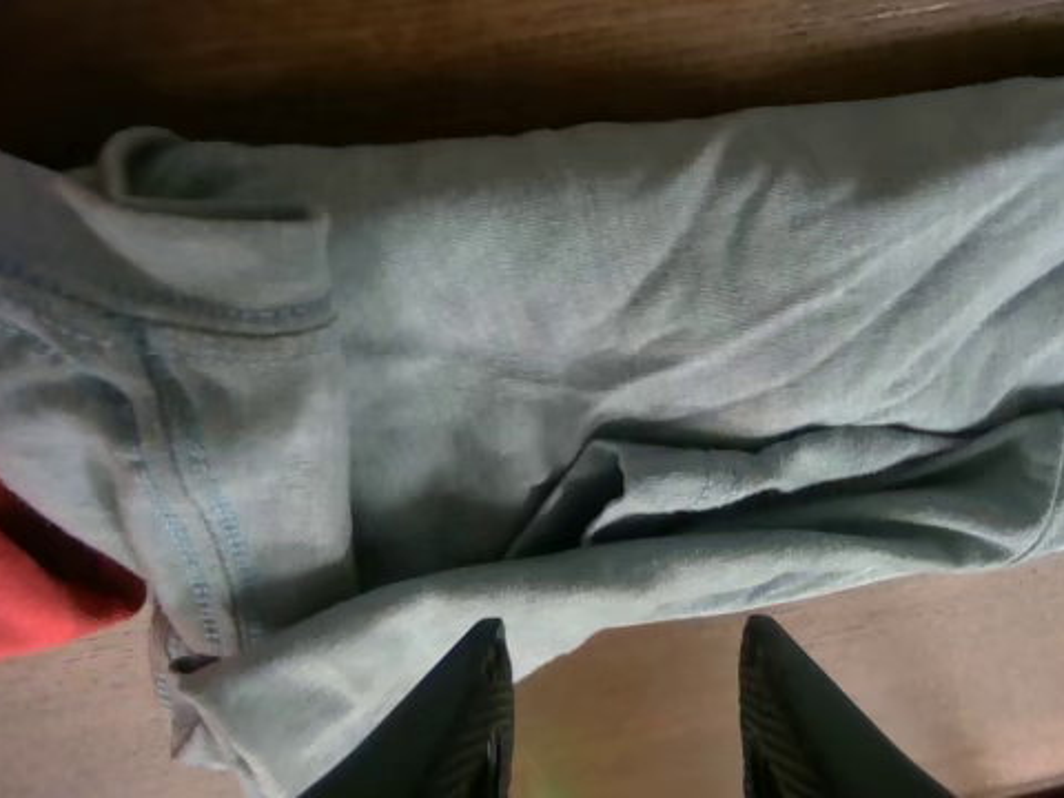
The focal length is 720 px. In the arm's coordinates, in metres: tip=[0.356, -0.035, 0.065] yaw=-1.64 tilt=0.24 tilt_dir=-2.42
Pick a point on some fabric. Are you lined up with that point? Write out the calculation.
Fabric: pixel (21, 590)
Where the gripper would land: (575, 387)
Error right in the picture ≈ -0.106 m
Error up in the picture ≈ -0.024 m
Picture right, in the arm's axes = (cos(yaw), sin(yaw)) = (cos(-1.64), sin(-1.64)) = (-0.069, -0.998)
Picture up, in the arm's axes = (-sin(yaw), cos(yaw)) = (0.998, -0.069)
Move = error right × picture right + error up × picture up = -0.106 × (-0.069, -0.998) + (-0.024) × (0.998, -0.069) = (-0.017, 0.107) m
New position = tip + move = (0.356, -0.035) + (-0.017, 0.107) = (0.339, 0.072) m
Distance to move = √((-0.017)² + 0.107²) = 0.108 m
Lined up (within 0.02 m)? 0.108 ≥ 0.02, so no
